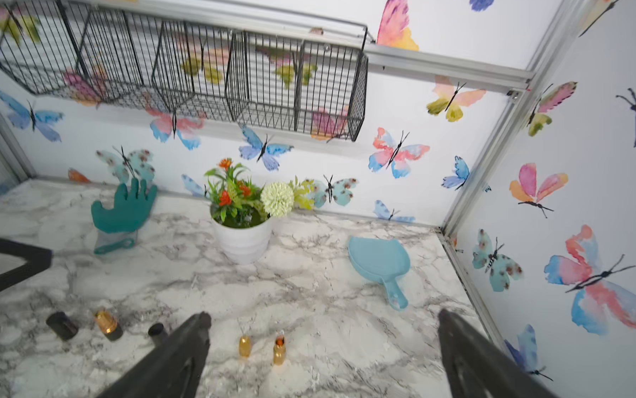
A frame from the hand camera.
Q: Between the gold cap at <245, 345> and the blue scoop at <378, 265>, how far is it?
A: 12.5 inches
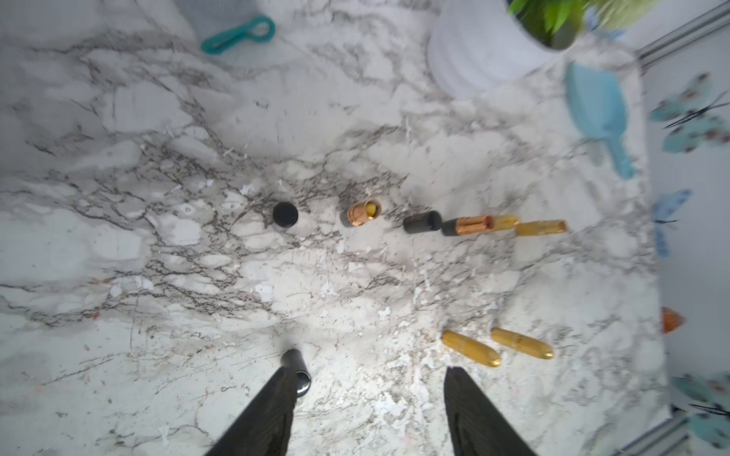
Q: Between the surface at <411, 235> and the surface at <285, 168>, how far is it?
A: 6.0 inches
